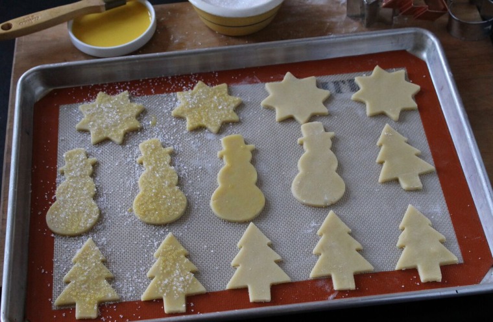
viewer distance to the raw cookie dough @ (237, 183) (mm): 842
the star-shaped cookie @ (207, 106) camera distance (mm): 893
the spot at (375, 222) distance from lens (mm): 821
